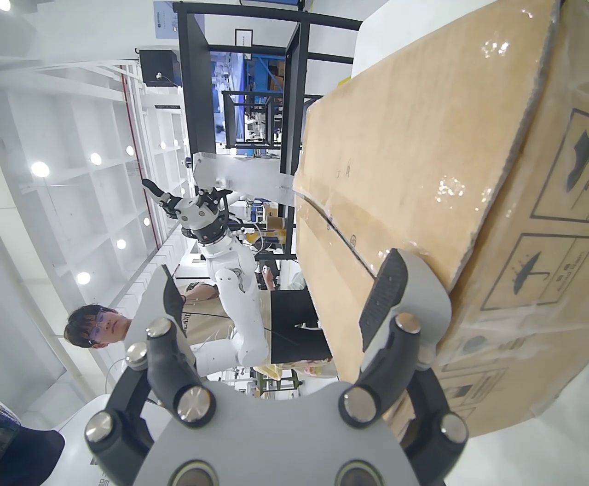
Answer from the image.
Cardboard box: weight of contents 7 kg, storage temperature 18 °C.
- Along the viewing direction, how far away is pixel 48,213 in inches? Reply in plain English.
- In this image, the depth of pixel 48,213 is roughly 116 in.
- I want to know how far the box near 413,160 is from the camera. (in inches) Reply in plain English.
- The camera sees the box near 413,160 at a depth of 4 in.
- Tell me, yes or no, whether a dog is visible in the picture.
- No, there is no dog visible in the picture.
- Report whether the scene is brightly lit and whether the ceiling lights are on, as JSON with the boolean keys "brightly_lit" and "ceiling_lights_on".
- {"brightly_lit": true, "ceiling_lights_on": true}
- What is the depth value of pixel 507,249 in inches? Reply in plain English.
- Judging by eye, pixel 507,249 is 3 in from the camera.
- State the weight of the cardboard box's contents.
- 7 kg
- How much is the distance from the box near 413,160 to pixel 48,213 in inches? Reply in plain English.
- The straight-line distance between the box near 413,160 and pixel 48,213 is 181 in.
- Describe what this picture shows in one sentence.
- A gripper is held open next to a large cardboard box in a bright indoor workspace, with a white robot arm and a person wearing glasses in the background, all seen sideways.
